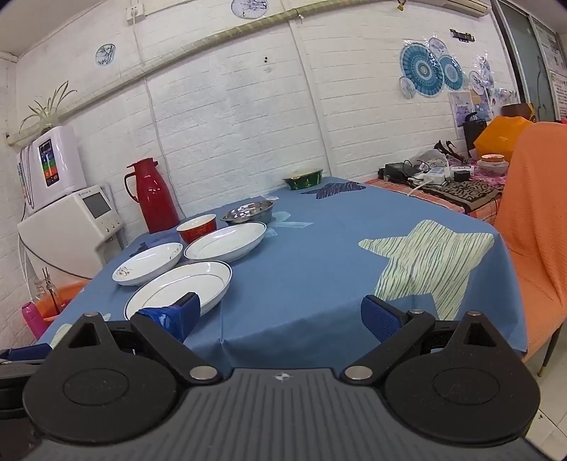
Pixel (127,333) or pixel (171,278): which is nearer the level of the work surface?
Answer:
pixel (171,278)
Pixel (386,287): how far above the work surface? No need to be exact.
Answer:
0 centimetres
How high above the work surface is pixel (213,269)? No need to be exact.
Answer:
2 centimetres
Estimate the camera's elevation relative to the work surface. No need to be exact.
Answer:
18 centimetres
